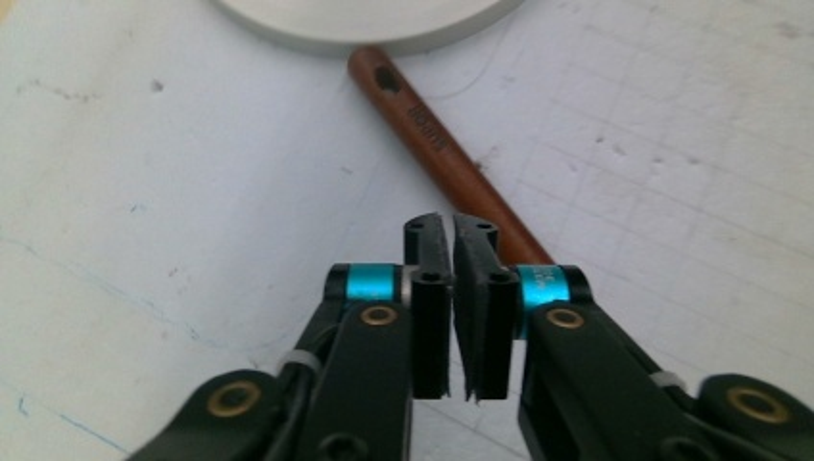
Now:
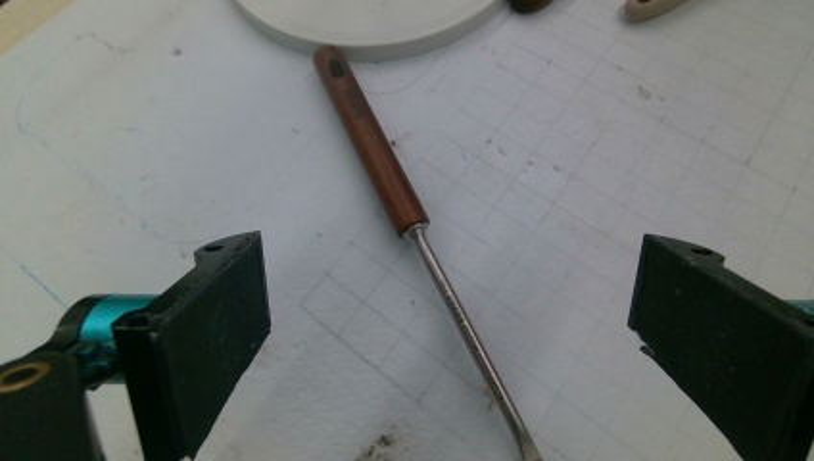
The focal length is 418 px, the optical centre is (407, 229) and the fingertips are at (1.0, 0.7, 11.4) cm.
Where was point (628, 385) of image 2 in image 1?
out of view
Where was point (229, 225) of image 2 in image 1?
[300, 316]
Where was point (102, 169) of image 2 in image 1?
[116, 271]
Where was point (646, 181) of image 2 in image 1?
[809, 157]
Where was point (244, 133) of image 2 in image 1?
[282, 186]
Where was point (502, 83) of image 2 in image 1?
[597, 52]
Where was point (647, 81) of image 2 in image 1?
[789, 12]
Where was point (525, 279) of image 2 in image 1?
[684, 316]
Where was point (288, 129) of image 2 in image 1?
[337, 170]
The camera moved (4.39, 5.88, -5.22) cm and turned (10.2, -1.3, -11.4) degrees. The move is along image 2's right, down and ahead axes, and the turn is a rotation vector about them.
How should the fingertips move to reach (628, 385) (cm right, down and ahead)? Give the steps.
Match in image 1: out of view, so can't triangulate
Depth by eye ~ 18.4 cm
Right of the camera = (x - centre x) * depth / focal length = (628 - 407) * 18.4 / 418 = 9.7 cm
Down from the camera = (y - centre y) * depth / focal length = (385 - 229) * 18.4 / 418 = 6.9 cm
Offset = (right, down, depth) - fingertips = (9.7, 6.9, 18.4) - (1.0, 0.7, 11.4) = (8.7, 6.2, 7.0) cm
Between the fingers? no
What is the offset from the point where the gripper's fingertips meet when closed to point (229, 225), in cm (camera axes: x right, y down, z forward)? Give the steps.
Match in image 1: (300, 316)
Lens distortion: small
With the camera's turn undone = (300, 316) rotated by (-10.2, 1.3, 11.4) degrees = (282, 373)
Parallax in y = 373 - 225 = 148 px
Pixels from centre = 373 - 229 = 144 px
Depth = (focal length * move down - pixels from centre * move ahead) / parallax = (418 * 5.88 - 144 * (-5.22)) / 148 = (2457.84 - (-751.68)) / 148 = 3209.52 / 148 = 21.7 cm
Right of the camera = (x - centre x) * depth / focal length = (229 - 407) * 21.7 / 418 = -9.2 cm
Down from the camera = (y - centre y) * depth / focal length = (225 - 229) * 21.7 / 418 = -0.2 cm
Offset = (right, down, depth) - fingertips = (-9.2, -0.2, 21.7) - (1.0, 0.7, 11.4) = (-10.2, -0.9, 10.3) cm
Between the fingers? no
